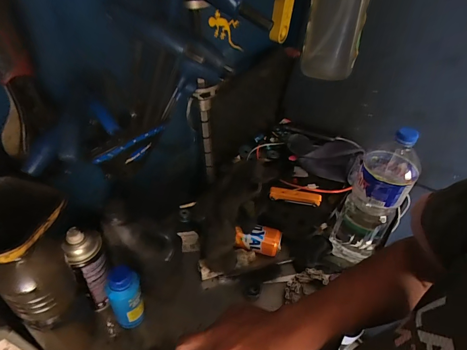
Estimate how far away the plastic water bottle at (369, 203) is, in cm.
56.3
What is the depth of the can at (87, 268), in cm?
48.2
